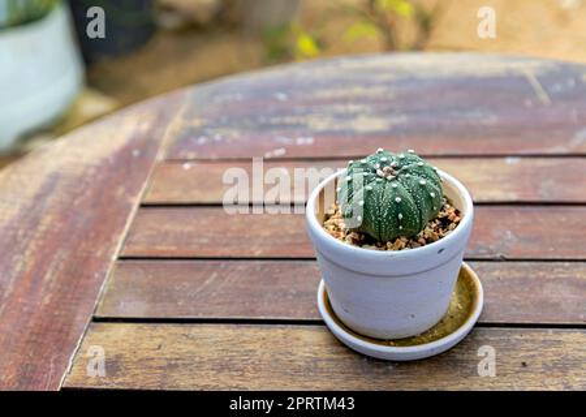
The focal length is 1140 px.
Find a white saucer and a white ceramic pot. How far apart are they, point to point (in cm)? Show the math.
White saucer: pixel (418, 342), depth ≈ 68.5 cm
White ceramic pot: pixel (390, 273), depth ≈ 64.6 cm
Offset in the image plane ≈ 4.8 cm
Depth offset = 68.5 − 64.6 = 3.9 cm
Total distance = √(offset in the image plane² + depth offset²) = √(4.8² + 3.9²) = 6.2 cm
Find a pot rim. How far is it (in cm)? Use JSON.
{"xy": [392, 253], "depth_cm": 63.8}
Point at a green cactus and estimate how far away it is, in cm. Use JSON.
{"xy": [390, 194], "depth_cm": 64.0}
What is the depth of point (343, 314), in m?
0.696
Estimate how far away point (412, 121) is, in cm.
91.8
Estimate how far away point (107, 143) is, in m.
0.926
